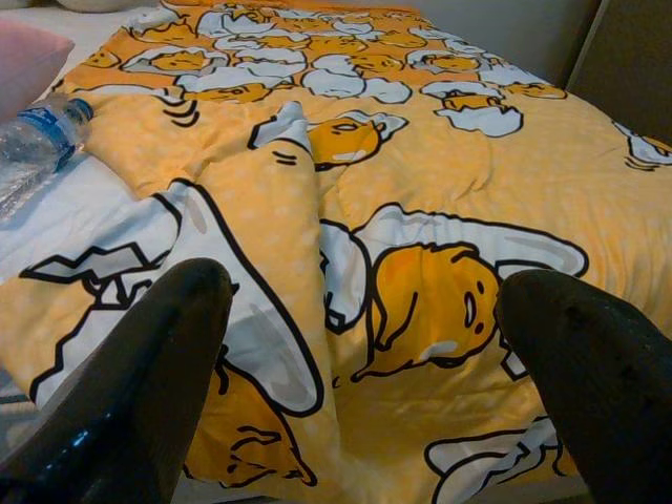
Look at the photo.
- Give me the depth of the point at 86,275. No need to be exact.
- 346 mm.
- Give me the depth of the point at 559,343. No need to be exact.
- 80 mm.
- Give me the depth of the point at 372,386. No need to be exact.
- 382 mm.
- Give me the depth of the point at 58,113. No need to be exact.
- 459 mm.
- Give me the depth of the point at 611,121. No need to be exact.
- 676 mm.
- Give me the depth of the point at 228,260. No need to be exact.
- 324 mm.
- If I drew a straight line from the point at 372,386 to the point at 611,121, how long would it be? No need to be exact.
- 603 mm.
